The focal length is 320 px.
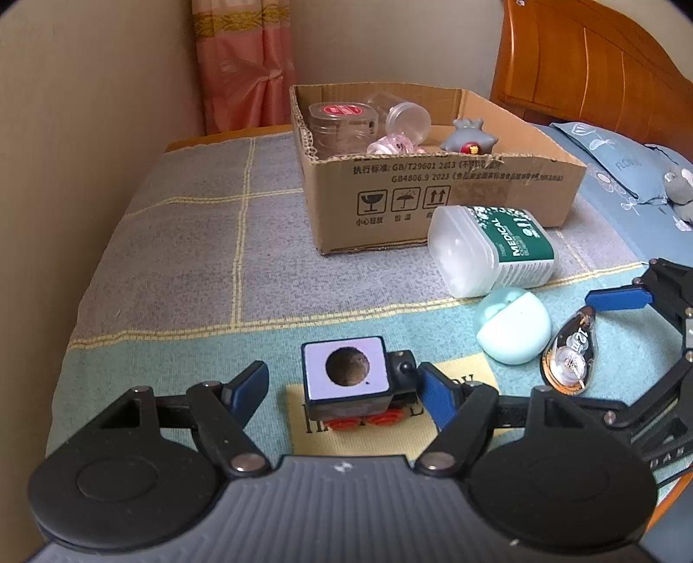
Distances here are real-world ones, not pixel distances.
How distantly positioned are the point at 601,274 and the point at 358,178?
249 mm

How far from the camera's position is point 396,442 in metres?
0.150

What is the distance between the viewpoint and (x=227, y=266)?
0.227 m

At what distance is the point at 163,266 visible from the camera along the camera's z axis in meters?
0.223

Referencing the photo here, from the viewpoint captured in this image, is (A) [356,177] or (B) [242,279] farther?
(B) [242,279]

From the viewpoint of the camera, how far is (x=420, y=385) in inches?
5.04

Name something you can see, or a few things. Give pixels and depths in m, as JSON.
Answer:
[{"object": "jar", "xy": [343, 125], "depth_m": 0.299}, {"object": "box", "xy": [432, 190], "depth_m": 0.210}]

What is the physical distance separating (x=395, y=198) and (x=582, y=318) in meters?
0.162

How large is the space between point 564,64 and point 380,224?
3.732ft

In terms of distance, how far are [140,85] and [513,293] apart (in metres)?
0.570

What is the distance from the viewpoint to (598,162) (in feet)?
2.333

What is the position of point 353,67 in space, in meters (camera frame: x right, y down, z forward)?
(0.033, -0.733, 0.874)

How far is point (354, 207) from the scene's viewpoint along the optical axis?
0.680 ft

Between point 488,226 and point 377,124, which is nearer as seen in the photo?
point 488,226

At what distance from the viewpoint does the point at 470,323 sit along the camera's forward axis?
7.86 inches

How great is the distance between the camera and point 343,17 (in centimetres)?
73.7

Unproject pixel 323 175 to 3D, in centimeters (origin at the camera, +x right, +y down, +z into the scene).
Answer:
(-1.2, -6.9, 18.4)
